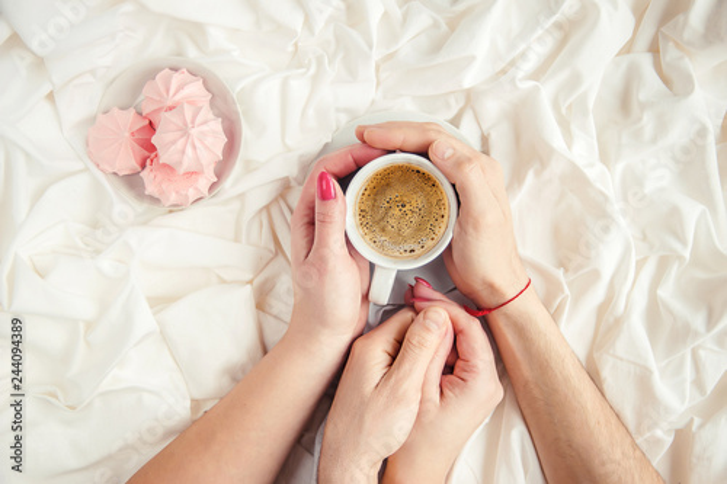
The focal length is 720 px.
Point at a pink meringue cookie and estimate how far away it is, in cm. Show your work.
Location: (175, 183)
Edge pixels: (141, 176), (208, 191)
Apparent span = sqrt((208 - 141)^2 + (191 - 176)^2) = 69 px
Actual span ≈ 5.3 cm
Distance from the camera = focal length * actual span / apparent span = 720 * 5.3 / 69 = 55.3 cm
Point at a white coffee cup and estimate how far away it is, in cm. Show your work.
Location: (377, 256)
Edge pixels: (380, 304), (407, 153)
Apparent span = sqrt((407 - 380)^2 + (304 - 153)^2) = 153 px
Actual span ≈ 10.9 cm
Distance from the camera = focal length * actual span / apparent span = 720 * 10.9 / 153 = 51.3 cm
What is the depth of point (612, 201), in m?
0.56
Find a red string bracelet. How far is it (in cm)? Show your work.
Location: (500, 305)
Edge pixels: (470, 314), (529, 285)
Apparent span = sqrt((529 - 470)^2 + (314 - 285)^2) = 66 px
Actual span ≈ 5.1 cm
Distance from the camera = focal length * actual span / apparent span = 720 * 5.1 / 66 = 55.6 cm
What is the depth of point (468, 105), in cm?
60.0
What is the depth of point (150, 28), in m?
0.59
